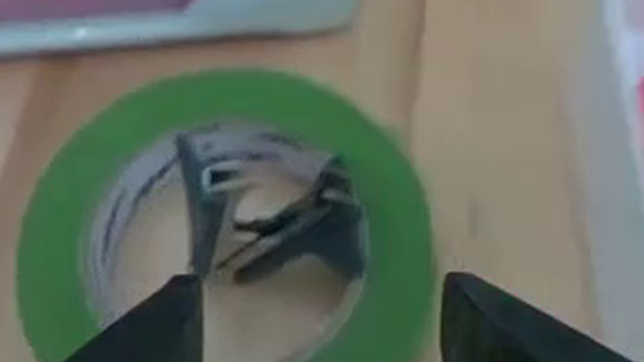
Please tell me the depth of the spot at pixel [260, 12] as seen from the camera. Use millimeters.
256 mm

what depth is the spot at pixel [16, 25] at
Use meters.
0.255 m

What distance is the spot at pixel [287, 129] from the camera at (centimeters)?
22.3 cm

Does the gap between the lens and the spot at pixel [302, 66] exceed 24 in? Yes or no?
no

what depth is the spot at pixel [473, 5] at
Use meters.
0.277 m

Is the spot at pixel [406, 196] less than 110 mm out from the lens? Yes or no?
no

